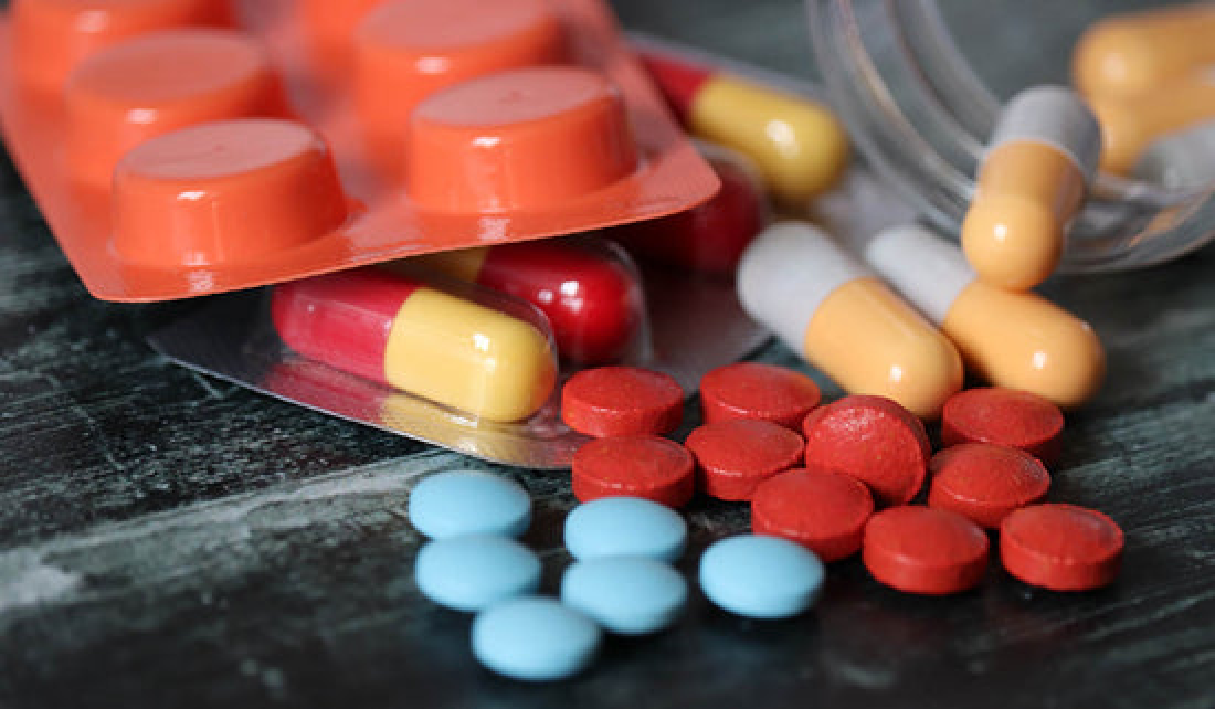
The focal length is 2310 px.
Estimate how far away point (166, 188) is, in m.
0.155
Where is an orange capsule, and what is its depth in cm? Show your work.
Pixel: (992, 319)
Endpoints: (871, 239), (1096, 389)
Apparent size = √((1096 - 871)² + (389 - 239)²) = 270 px
True size ≈ 1.9 cm
Depth = focal length × true size / apparent size = 2310 × 1.9 / 270 = 16.3 cm
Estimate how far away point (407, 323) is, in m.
0.156
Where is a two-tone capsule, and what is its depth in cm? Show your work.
Pixel: (423, 341)
Endpoints: (272, 301), (555, 376)
Apparent size = √((555 - 272)² + (376 - 301)²) = 293 px
True size ≈ 2.0 cm
Depth = focal length × true size / apparent size = 2310 × 2.0 / 293 = 15.8 cm
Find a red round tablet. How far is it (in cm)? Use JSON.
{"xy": [1061, 546], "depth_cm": 13.8}
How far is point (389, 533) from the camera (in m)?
0.145
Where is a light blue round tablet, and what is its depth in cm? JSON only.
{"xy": [535, 639], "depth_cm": 13.0}
